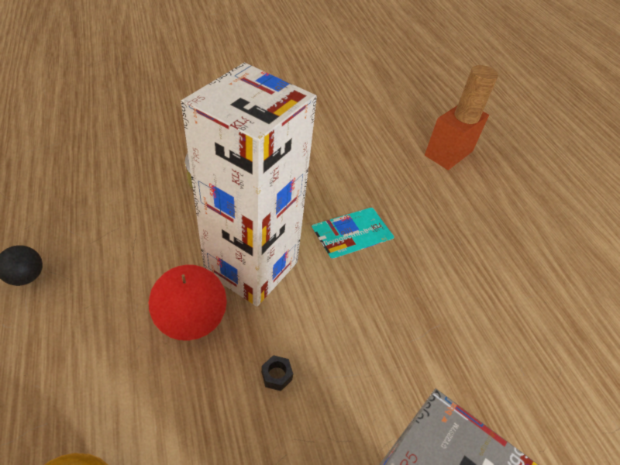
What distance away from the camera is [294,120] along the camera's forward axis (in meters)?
0.345

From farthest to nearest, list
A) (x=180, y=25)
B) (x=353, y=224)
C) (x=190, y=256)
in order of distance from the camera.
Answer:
1. (x=180, y=25)
2. (x=353, y=224)
3. (x=190, y=256)

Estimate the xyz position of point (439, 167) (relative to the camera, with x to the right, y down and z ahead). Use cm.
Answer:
(17.9, -9.0, 64.7)

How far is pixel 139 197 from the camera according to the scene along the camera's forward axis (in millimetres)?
560

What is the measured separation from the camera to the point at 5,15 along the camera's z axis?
2.657ft

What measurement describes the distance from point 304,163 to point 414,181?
0.871ft

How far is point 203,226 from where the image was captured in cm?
43.5

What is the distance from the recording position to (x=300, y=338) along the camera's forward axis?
17.99 inches

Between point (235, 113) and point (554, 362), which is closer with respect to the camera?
point (235, 113)

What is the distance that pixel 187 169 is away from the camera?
553 millimetres

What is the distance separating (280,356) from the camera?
42.8 cm

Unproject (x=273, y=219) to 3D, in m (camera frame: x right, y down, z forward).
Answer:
(-0.032, -0.011, 0.401)

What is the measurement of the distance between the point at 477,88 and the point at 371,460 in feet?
1.444

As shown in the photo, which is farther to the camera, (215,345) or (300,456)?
(215,345)

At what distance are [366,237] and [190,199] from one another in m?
0.218

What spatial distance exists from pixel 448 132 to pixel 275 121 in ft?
1.163

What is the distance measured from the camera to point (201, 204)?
412 mm
